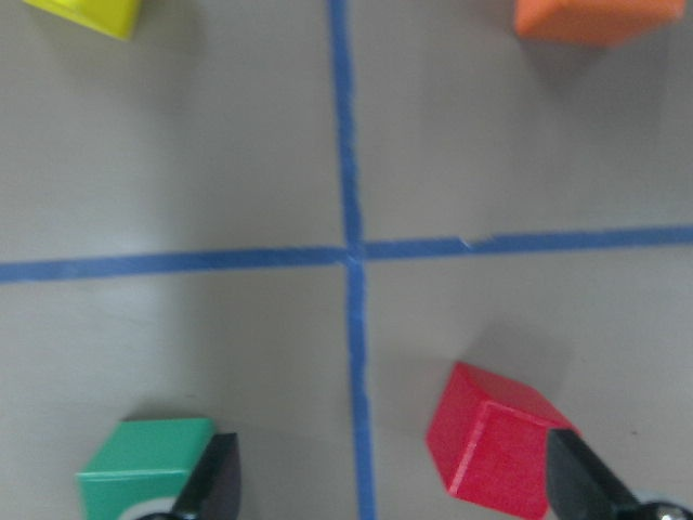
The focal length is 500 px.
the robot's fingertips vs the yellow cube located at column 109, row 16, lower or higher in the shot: lower
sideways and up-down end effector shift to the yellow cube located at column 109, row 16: 110 mm left and 151 mm up
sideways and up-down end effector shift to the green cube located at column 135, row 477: 104 mm left and 40 mm down
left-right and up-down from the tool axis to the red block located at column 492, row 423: 50 mm right and 20 mm down
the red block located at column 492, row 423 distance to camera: 221 mm
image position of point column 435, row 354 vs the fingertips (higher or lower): higher
